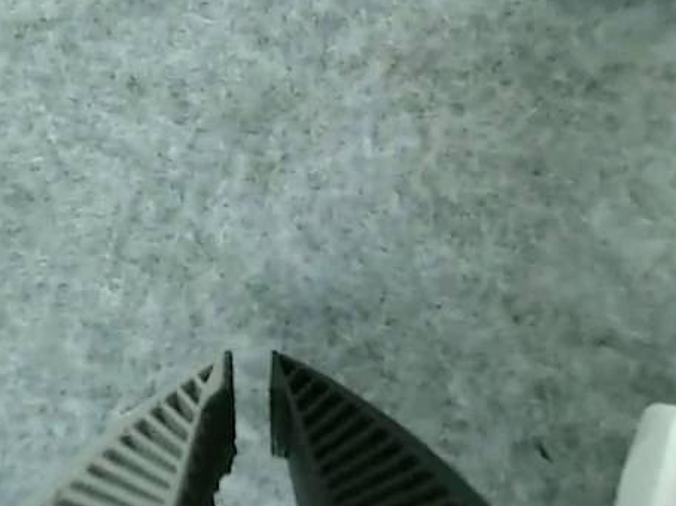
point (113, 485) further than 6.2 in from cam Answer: Nope.
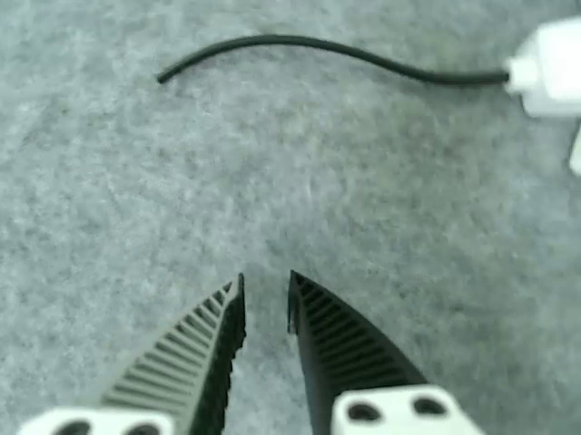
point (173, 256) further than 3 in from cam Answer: Yep.
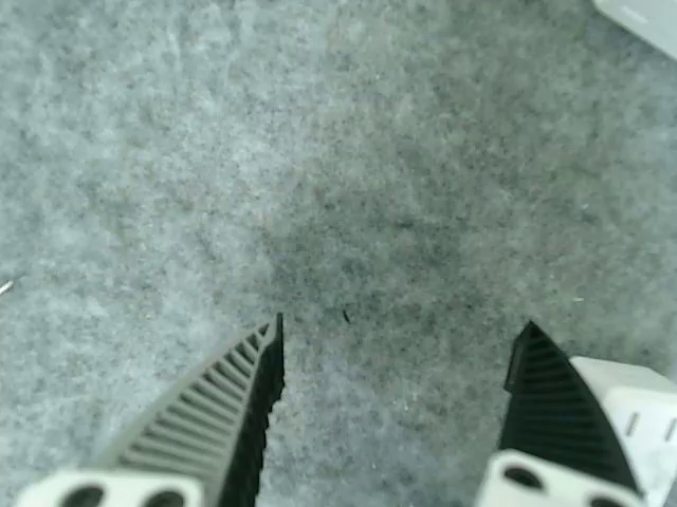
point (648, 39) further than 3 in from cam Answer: Yep.
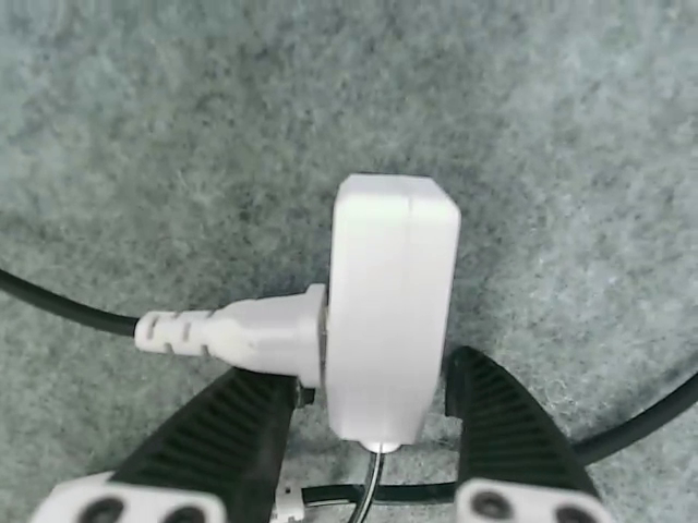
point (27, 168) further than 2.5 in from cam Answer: Yep.
